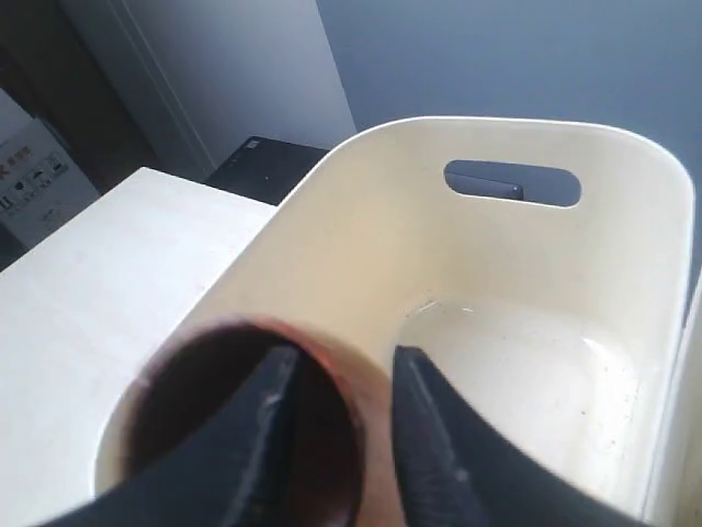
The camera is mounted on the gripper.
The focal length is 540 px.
Of the surface at (627, 116) and the surface at (247, 75), the more distant from the viewpoint is the surface at (247, 75).
The camera's distance to the surface at (319, 45) is greater than its distance to the surface at (638, 52) by 324 millimetres.
The surface at (619, 248) sits 276 millimetres from the camera.
Along the camera's viewing axis, the surface at (332, 214) is 310 millimetres out.
The camera is separated from the surface at (494, 452) by 77 millimetres.
